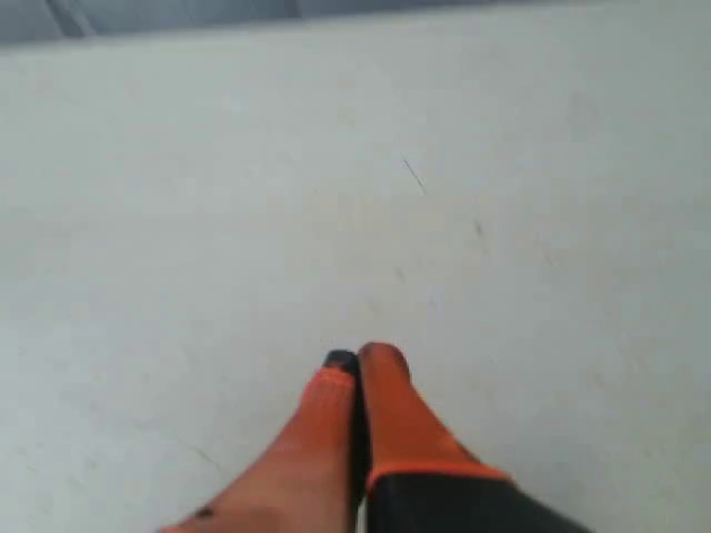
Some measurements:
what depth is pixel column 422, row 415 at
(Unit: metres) 0.090
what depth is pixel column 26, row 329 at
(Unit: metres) 0.336
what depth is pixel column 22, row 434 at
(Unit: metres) 0.314
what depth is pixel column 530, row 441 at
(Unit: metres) 0.283
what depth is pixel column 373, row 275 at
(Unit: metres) 0.325
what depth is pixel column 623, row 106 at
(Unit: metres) 0.347
